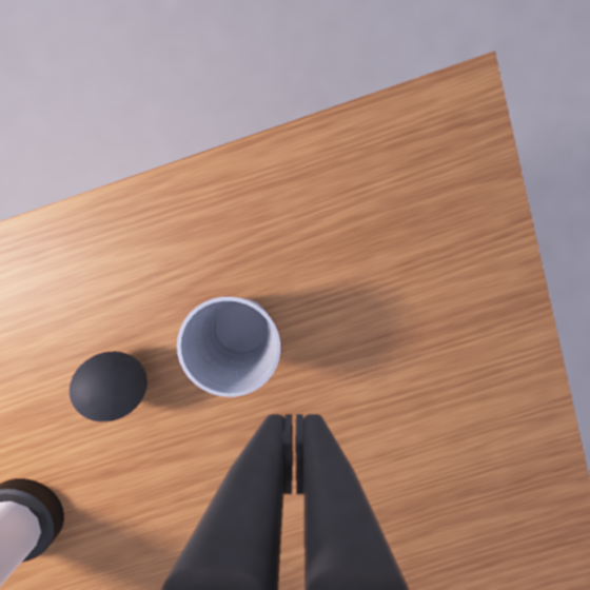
<question>Ignoring left-right and up-down, how far ahead of the fingers along the gripper's axis is the ball? Report lengths in m. Answer in JSON.</question>
<answer>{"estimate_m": 0.18}</answer>
<question>am i left of the cup
Answer in JSON.</question>
<answer>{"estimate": false}</answer>
<question>From the tips of the fingers, how far is it to the spot at pixel <256, 159>? Report lengths in m. Answer in JSON.</question>
<answer>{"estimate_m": 0.29}</answer>
<question>Please report the left/right offset of the ball from the gripper. Report lengths in m. Answer in JSON. Use signs: + is right.</question>
<answer>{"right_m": -0.17}</answer>
<question>Relative to the gripper, how far over to the left or right is the spot at pixel <203, 482>? Report lengths in m. Answer in JSON. Count right as positive.</question>
<answer>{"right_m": -0.11}</answer>
<question>Say the depth of the cup. Report lengths in m. Answer in JSON.</question>
<answer>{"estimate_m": 0.35}</answer>
<question>Tell me if the spot at pixel <74, 414> is further right than the fingers. Answer in JSON.</question>
<answer>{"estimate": false}</answer>
